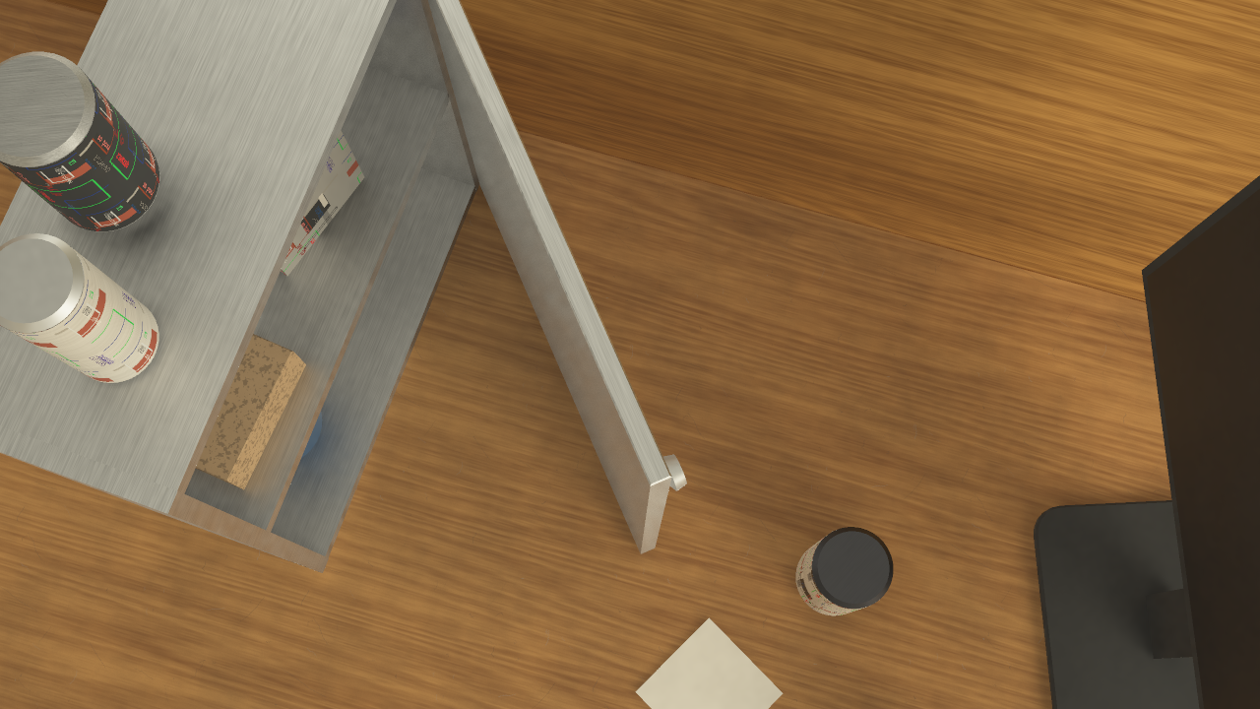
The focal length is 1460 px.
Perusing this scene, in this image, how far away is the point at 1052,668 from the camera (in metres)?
1.271

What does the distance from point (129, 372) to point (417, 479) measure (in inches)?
18.89

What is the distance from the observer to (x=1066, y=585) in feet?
4.223

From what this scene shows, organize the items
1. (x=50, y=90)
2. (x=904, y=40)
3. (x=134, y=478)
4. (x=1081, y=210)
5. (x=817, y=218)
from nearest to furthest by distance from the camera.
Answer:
(x=50, y=90)
(x=134, y=478)
(x=904, y=40)
(x=817, y=218)
(x=1081, y=210)

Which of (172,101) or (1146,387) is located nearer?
(172,101)

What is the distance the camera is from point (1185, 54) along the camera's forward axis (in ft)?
3.828

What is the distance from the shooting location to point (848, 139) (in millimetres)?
1516

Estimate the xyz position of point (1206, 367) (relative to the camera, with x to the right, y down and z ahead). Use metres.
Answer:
(0.437, 0.010, 1.108)

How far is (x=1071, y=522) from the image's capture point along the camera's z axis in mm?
1299

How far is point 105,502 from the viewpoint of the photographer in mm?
1308

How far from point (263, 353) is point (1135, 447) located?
77.7cm

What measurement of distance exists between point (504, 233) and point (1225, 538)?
644 mm

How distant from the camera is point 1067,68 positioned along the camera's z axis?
4.076 feet

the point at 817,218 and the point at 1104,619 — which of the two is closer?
the point at 1104,619

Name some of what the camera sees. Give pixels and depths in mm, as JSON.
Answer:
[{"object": "tile", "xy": [709, 676], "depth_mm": 1275}]

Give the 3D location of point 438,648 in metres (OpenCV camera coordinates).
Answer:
(-0.168, 0.258, 1.282)

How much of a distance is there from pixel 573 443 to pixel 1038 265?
2.236ft

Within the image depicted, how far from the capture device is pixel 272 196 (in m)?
0.898
